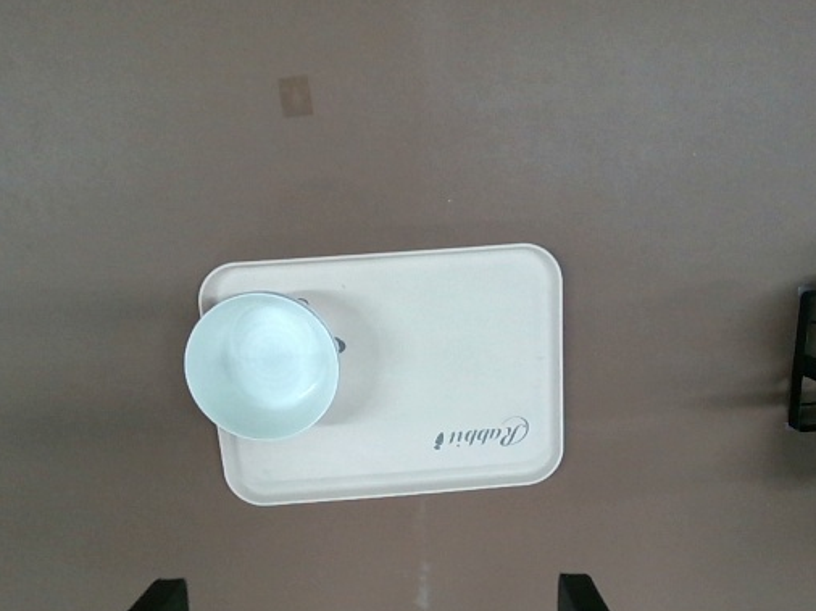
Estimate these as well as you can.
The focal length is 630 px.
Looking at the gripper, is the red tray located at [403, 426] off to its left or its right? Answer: I don't see the red tray anywhere in the frame.
